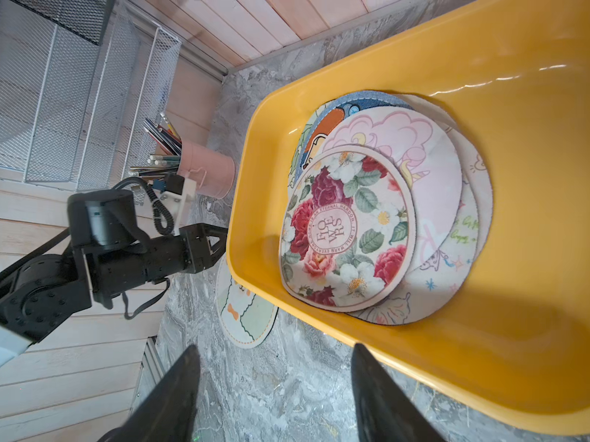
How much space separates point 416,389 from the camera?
0.237 m

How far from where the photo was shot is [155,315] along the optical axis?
0.677 meters

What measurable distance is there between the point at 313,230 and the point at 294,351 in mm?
159

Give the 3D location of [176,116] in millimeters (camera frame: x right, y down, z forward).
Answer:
(-296, -242, 595)

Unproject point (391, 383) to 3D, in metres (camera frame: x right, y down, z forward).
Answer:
(0.028, 0.044, 0.075)

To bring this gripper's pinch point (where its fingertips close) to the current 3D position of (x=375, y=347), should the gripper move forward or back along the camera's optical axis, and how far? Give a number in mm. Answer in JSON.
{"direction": "forward", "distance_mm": 98}

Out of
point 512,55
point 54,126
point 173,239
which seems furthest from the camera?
point 54,126

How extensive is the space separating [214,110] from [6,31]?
378 mm

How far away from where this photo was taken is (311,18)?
401 mm

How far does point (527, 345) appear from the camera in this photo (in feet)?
0.609

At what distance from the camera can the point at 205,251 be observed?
0.346 m

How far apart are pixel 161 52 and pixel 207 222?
1.109ft

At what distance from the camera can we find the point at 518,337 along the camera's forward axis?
0.625 feet

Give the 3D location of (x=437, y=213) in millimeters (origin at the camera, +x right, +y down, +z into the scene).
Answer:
(125, -7, 229)

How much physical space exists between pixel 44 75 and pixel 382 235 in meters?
0.616

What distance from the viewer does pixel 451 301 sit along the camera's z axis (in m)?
0.224

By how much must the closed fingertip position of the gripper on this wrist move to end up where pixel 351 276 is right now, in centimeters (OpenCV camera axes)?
(6.4, 0.4, 16.9)

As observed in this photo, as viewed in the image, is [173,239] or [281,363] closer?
[173,239]

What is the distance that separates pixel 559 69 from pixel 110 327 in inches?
34.14

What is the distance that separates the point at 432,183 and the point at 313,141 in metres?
0.171

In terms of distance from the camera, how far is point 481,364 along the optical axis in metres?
0.182

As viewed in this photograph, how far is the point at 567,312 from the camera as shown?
0.178 metres

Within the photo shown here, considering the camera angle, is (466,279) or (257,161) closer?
(466,279)

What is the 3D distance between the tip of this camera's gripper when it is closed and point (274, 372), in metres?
0.309

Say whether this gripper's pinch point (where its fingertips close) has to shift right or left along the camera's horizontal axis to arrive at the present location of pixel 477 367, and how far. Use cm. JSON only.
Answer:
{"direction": "right", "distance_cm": 13.0}

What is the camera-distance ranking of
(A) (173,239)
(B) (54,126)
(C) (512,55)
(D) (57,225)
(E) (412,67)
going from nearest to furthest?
(C) (512,55) < (E) (412,67) < (A) (173,239) < (B) (54,126) < (D) (57,225)

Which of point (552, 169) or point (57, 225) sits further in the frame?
point (57, 225)
